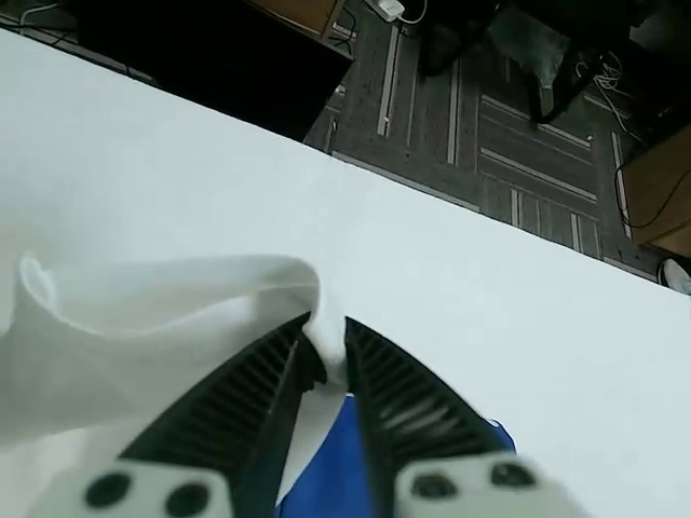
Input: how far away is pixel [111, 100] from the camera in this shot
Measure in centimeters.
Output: 34.0 centimeters
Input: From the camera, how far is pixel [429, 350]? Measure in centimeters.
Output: 35.8 centimeters
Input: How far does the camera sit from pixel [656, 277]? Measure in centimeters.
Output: 165.0 centimeters
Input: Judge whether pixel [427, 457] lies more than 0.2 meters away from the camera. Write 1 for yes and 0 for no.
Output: 0
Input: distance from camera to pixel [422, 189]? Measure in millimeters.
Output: 1410 millimeters
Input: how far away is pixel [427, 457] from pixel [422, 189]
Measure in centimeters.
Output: 135.8 centimeters
